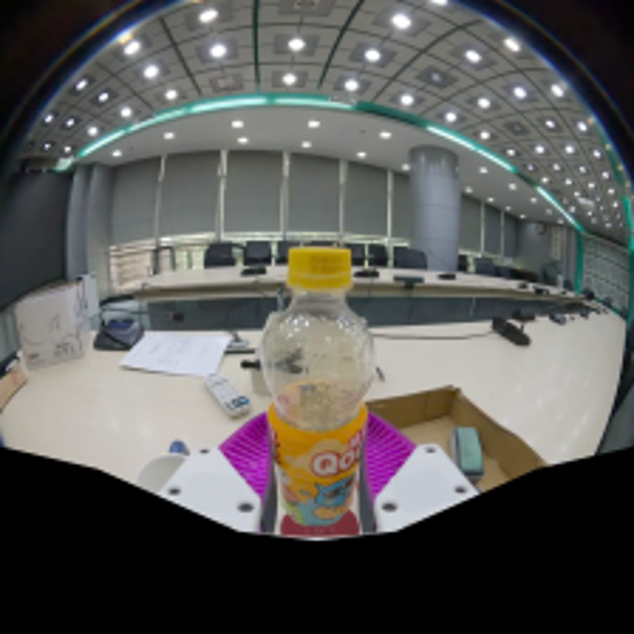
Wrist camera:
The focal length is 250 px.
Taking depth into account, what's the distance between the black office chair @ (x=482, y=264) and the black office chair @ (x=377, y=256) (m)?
2.866 m
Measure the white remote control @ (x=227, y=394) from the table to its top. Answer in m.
0.027 m
